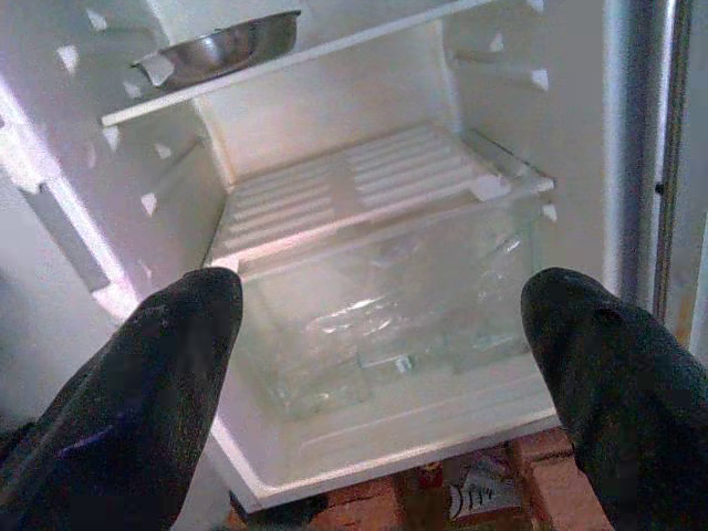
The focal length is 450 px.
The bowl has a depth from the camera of 14.1 inches.
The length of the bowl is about 5.5 inches.
